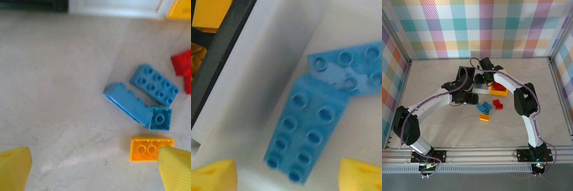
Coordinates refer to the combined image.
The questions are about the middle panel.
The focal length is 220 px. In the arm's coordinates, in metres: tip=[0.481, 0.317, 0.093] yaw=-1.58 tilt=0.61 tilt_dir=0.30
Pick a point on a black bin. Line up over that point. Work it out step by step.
Black bin: pixel (215, 60)
Spot straight below the gripper: (300, 153)
Offset right in the image: about -0.030 m
Offset up in the image: about 0.048 m
Image right, in the arm's axes = (cos(yaw), sin(yaw)) = (cos(-1.58), sin(-1.58)) = (-0.009, -1.000)
Image up, in the arm's axes = (-sin(yaw), cos(yaw)) = (1.000, -0.009)
Move = offset right * image right + offset up * image up = -0.030 * (-0.009, -1.000) + 0.048 * (1.000, -0.009) = (0.048, 0.030) m
Goal = tip + move = (0.481, 0.317) + (0.048, 0.030) = (0.529, 0.347) m
Length of the move = sqrt(0.048^2 + 0.030^2) = 0.057 m
Lined up before moving (within 0.02 m)? 0.057 >= 0.02, so no
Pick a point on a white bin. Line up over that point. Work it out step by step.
White bin: pixel (376, 137)
Spot straight below the gripper: (300, 153)
Offset right in the image: about 0.048 m
Offset up in the image: about 0.007 m
Image right, in the arm's axes = (cos(yaw), sin(yaw)) = (cos(-1.58), sin(-1.58)) = (-0.009, -1.000)
Image up, in the arm's axes = (-sin(yaw), cos(yaw)) = (1.000, -0.009)
Move = offset right * image right + offset up * image up = 0.048 * (-0.009, -1.000) + 0.007 * (1.000, -0.009) = (0.007, -0.048) m
Goal = tip + move = (0.481, 0.317) + (0.007, -0.048) = (0.488, 0.269) m
Length of the move = sqrt(0.007^2 + (-0.048)^2) = 0.049 m
Lined up before moving (within 0.02 m)? 0.049 >= 0.02, so no
